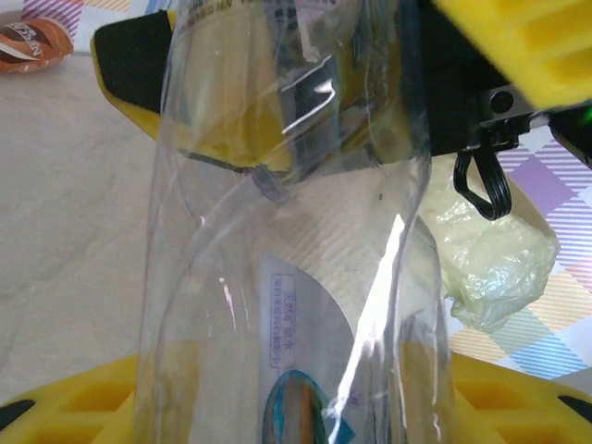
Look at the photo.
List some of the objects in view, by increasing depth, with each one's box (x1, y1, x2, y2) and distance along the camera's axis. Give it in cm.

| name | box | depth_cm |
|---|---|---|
| clear plastic bag | [419, 156, 560, 333] | 31.9 |
| brown snack wrapper | [0, 18, 73, 73] | 47.4 |

